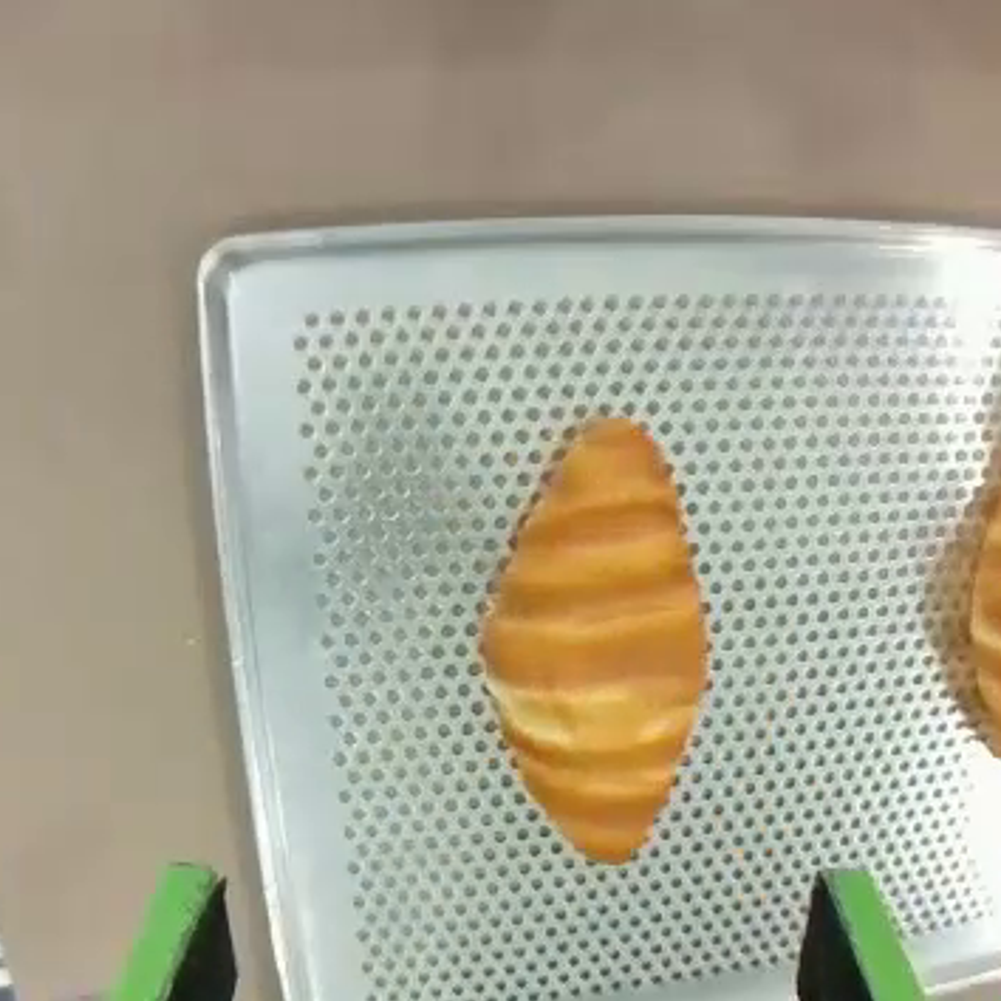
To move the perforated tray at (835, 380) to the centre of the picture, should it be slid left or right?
Left
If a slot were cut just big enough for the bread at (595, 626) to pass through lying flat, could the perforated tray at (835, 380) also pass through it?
No
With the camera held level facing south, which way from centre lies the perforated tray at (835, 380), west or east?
West
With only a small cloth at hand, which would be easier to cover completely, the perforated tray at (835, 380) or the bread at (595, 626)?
The bread
